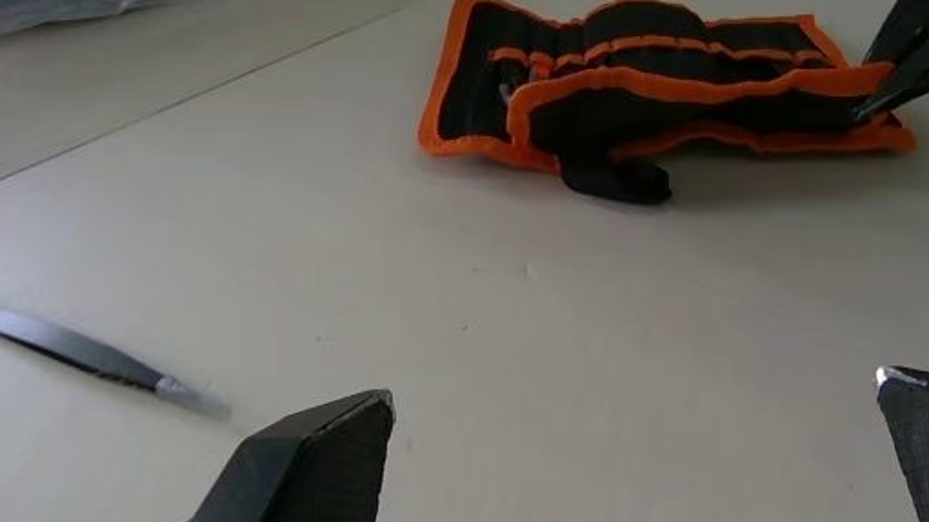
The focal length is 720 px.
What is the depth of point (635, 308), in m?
0.213
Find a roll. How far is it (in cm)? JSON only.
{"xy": [660, 70], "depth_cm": 26.4}
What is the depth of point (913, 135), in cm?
29.1
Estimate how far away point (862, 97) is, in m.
0.256
